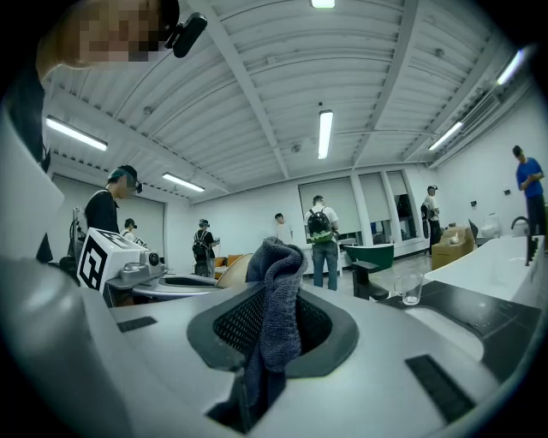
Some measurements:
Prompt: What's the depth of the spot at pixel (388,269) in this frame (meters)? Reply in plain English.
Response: The spot at pixel (388,269) sits 2.37m from the camera.

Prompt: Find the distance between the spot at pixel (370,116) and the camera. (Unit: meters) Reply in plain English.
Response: The spot at pixel (370,116) sits 1.67m from the camera.

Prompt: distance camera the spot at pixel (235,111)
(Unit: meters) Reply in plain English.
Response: The distance between the lens and the spot at pixel (235,111) is 1.54m.

